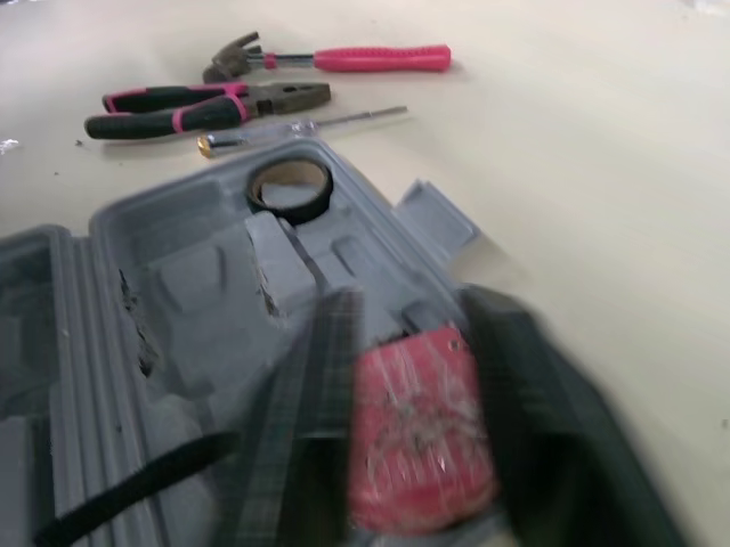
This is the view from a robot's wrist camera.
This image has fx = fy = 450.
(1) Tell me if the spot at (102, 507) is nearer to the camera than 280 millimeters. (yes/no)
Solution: Yes
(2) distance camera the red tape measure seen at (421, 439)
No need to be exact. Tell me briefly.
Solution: 119 millimeters, roughly.
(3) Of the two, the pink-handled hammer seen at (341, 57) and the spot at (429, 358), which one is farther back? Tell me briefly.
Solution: I'd go with the pink-handled hammer seen at (341, 57).
